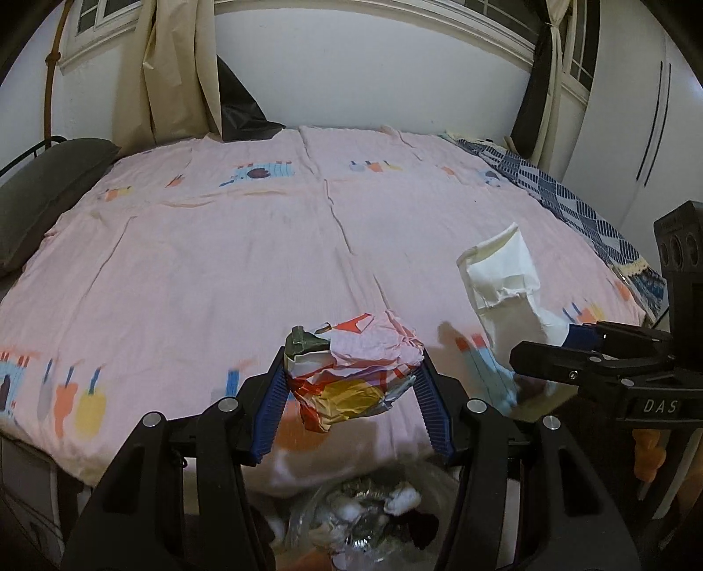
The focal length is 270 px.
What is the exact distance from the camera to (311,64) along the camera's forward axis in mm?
678

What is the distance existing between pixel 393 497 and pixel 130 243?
56.5 cm

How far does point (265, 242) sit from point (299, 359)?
0.780 feet

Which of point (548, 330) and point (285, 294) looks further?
point (285, 294)

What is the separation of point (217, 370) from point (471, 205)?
0.465m

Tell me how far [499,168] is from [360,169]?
0.498m

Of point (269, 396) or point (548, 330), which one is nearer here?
point (269, 396)

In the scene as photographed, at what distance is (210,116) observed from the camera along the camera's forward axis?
2.187ft

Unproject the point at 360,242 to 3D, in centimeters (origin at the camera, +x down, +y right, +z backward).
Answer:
(-5.2, 1.1, -31.7)

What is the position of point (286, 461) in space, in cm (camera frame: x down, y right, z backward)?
(11.1, -4.0, -14.2)

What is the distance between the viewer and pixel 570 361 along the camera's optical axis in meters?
0.097

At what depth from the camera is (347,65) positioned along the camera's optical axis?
703mm

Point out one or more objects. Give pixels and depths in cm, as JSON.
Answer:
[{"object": "crumpled snack wrapper", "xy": [352, 378], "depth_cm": 9.0}]

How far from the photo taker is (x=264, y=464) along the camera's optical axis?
5.44 inches

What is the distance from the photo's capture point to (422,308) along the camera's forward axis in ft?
0.814

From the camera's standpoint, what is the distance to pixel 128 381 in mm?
155

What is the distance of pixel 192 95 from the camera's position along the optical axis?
58.2cm

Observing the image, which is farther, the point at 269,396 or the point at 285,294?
the point at 285,294
